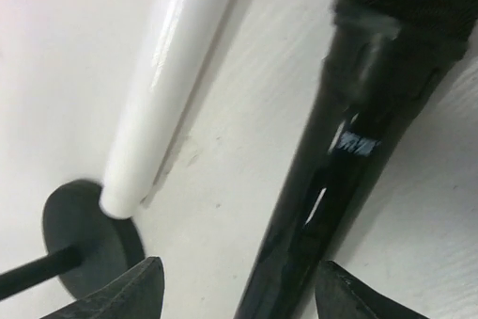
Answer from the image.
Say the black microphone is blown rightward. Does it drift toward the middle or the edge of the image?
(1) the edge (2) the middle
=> (1) the edge
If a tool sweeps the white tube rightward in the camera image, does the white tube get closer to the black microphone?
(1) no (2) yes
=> (2) yes
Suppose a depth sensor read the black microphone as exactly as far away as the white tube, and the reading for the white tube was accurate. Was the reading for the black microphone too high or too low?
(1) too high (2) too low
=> (1) too high
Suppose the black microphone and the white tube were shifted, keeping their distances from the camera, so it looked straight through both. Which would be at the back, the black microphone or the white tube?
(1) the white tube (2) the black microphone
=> (1) the white tube
